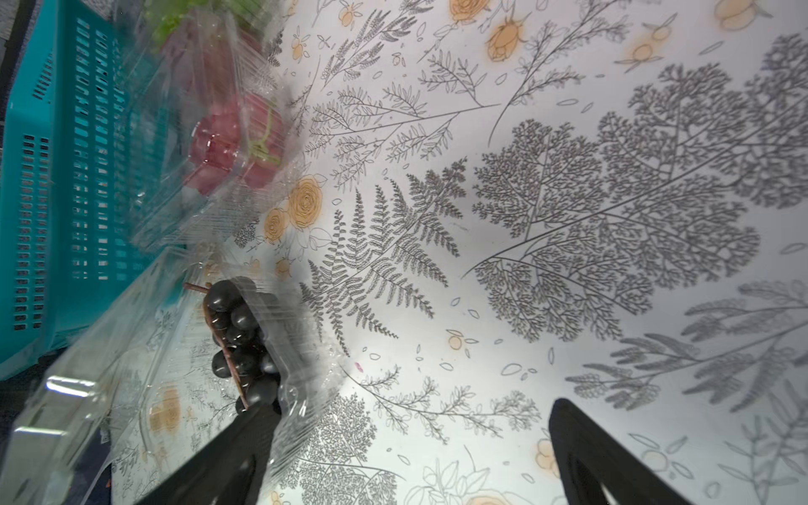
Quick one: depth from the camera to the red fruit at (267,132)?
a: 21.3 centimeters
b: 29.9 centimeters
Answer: a
